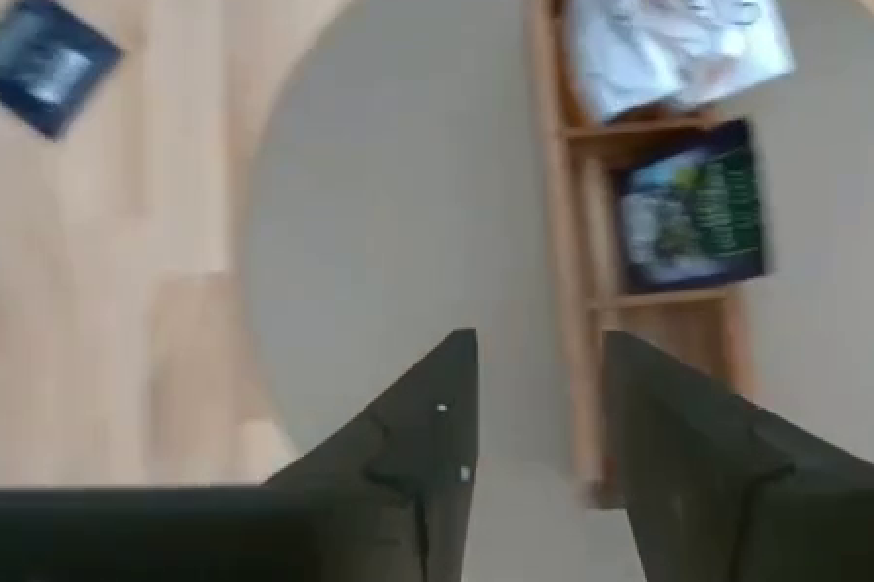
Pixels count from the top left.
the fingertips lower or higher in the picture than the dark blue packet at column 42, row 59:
lower
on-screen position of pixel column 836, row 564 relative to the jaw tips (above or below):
below
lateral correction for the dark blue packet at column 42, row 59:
left
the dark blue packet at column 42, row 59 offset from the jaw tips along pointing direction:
27cm
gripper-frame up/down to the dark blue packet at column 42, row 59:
3cm up
